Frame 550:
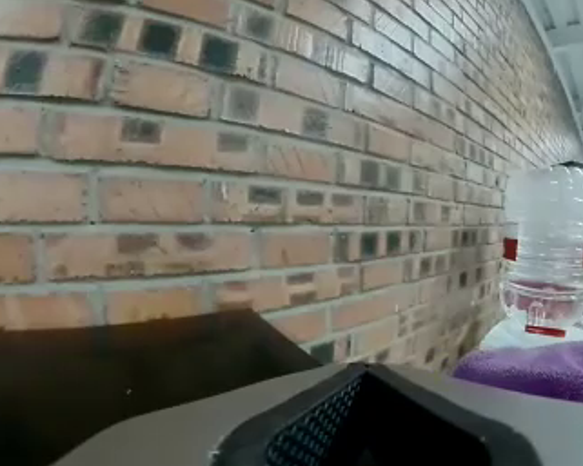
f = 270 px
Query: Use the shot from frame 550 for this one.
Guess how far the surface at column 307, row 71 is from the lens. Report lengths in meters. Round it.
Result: 0.36 m
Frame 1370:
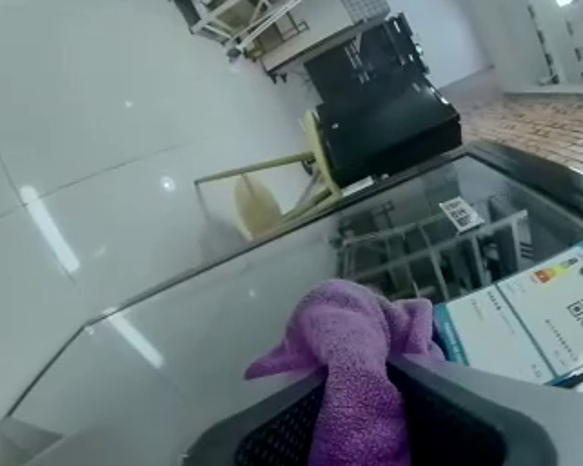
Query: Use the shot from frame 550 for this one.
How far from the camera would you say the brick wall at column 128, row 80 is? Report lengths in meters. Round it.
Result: 0.26 m
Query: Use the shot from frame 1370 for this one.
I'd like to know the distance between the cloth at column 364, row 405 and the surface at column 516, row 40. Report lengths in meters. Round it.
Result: 3.33 m
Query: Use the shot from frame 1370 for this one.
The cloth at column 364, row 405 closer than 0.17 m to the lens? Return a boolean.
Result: True
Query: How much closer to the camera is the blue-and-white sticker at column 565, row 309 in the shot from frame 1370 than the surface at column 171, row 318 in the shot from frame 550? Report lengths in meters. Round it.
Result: 0.23 m
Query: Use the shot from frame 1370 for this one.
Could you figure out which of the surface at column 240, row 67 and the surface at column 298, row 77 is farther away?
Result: The surface at column 298, row 77
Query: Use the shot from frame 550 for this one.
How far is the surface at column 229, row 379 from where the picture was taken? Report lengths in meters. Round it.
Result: 0.20 m
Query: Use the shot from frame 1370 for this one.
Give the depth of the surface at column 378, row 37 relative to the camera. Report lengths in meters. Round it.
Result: 3.22 m
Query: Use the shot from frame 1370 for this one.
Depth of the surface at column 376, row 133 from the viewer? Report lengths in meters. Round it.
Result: 0.89 m
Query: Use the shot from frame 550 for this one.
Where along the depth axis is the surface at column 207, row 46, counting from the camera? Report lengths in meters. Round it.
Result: 0.30 m
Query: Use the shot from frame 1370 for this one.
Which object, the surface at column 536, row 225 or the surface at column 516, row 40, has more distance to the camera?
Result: The surface at column 516, row 40
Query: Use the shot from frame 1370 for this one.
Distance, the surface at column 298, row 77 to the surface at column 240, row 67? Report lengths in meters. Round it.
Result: 1.64 m
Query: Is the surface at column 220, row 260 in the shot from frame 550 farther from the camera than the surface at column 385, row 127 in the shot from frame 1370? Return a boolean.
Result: False
